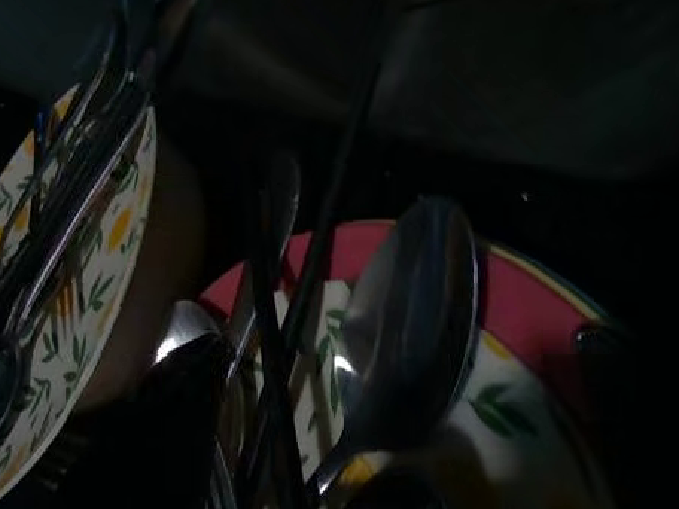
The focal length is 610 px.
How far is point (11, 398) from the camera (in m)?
0.223
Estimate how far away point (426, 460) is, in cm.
14.0
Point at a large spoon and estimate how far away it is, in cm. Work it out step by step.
Pixel: (407, 326)
Opposite edges: (379, 450), (446, 198)
Size in the image = √((446 - 379)² + (450 - 198)²) = 261 px
Real size ≈ 6.1 cm
Depth = focal length × real size / size in the image = 610 × 6.1 / 261 = 14.3 cm
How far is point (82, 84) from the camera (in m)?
0.256
